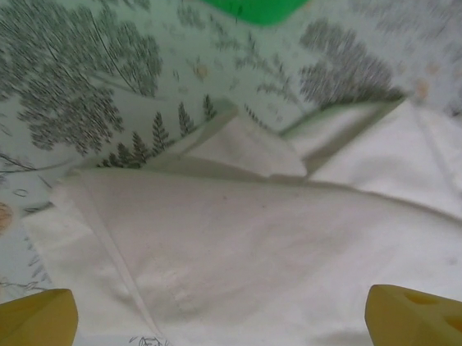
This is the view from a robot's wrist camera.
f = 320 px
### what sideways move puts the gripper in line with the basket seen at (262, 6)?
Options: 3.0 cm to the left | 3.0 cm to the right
3.0 cm to the right

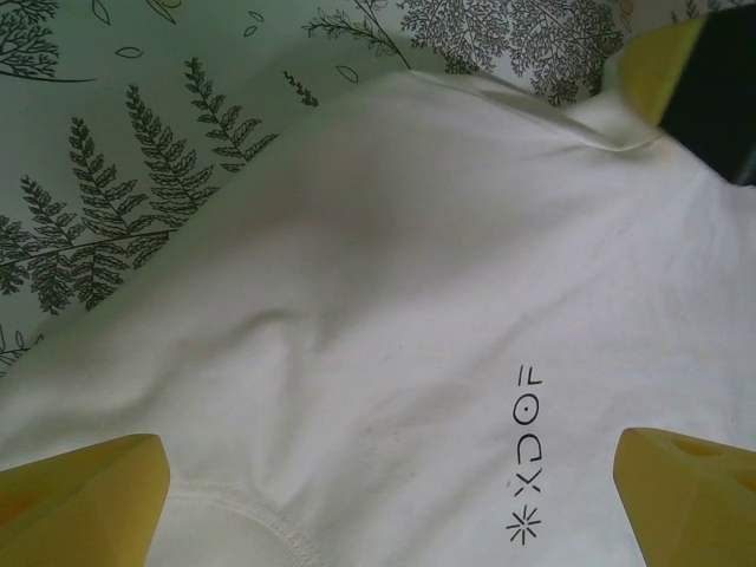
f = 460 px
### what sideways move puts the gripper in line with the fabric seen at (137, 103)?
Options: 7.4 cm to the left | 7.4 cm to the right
7.4 cm to the left

